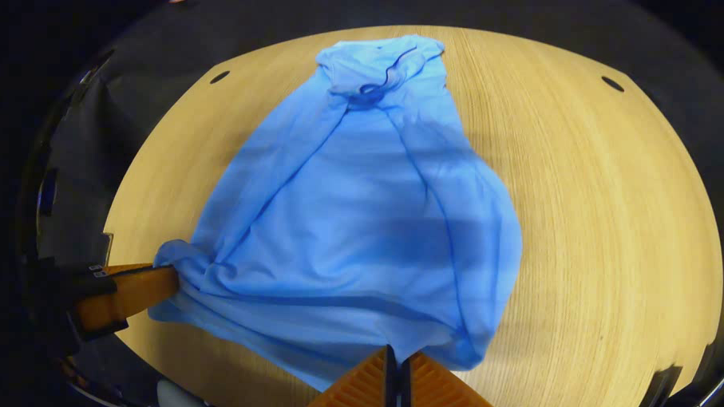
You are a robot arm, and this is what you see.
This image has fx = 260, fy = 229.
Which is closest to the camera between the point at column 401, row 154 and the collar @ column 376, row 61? The point at column 401, row 154
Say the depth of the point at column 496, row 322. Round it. Approximately 0.13 metres
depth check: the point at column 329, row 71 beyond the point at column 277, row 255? Yes
